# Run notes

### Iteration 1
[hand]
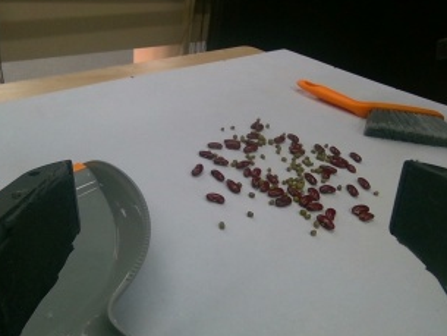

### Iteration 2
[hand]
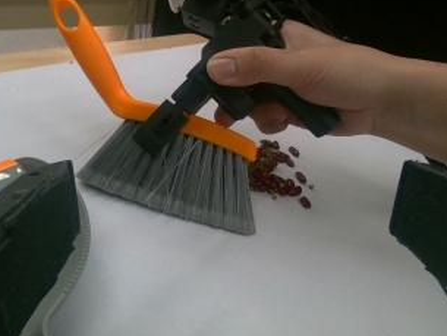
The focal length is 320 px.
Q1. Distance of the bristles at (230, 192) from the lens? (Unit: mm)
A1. Approximately 251 millimetres.

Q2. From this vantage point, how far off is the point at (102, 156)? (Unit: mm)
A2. I'd say 244 millimetres.

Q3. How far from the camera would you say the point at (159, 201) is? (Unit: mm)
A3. Roughly 245 millimetres.

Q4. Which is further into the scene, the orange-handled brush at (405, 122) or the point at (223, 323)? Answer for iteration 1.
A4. I think the orange-handled brush at (405, 122).

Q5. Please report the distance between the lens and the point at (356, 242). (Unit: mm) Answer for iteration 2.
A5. The camera is 280 millimetres from the point at (356, 242).

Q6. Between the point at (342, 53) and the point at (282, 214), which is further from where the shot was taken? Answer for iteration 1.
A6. My answer is the point at (342, 53).

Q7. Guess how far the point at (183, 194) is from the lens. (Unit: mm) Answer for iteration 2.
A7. That's 247 millimetres.

